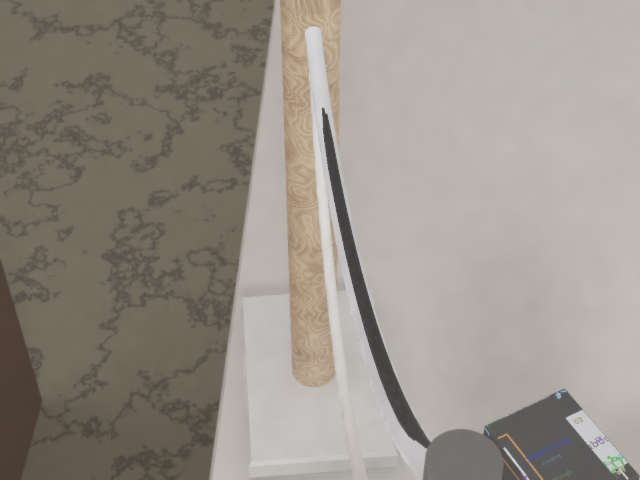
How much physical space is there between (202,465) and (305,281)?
0.955 metres

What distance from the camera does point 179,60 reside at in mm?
2137

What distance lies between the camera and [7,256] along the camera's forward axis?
1774 millimetres

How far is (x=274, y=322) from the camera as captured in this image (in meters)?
0.700

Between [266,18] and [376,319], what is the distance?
1963 mm

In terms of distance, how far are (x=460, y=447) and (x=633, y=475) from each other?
26.1 centimetres

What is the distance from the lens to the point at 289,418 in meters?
0.649

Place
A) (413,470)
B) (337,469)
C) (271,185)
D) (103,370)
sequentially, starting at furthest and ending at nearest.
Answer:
(103,370)
(271,185)
(337,469)
(413,470)

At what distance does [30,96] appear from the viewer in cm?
206.0

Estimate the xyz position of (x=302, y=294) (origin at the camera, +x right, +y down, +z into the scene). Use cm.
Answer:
(-0.9, 2.9, 60.9)

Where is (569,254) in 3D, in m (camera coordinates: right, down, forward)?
(0.169, 0.010, 0.764)

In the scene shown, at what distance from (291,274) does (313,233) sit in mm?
40

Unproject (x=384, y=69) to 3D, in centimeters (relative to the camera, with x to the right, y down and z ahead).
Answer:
(5.2, -13.8, 91.0)

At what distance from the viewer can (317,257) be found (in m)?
0.587

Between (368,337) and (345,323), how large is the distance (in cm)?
38.9

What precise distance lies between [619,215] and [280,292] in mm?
247

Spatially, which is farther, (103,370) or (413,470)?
(103,370)

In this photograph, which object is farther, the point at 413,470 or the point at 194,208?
the point at 194,208

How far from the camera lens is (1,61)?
2136mm

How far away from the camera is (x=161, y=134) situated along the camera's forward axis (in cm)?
198.3

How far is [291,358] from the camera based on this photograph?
680mm

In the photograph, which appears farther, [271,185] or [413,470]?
[271,185]

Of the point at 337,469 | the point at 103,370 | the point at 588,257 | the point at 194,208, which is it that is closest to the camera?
the point at 337,469
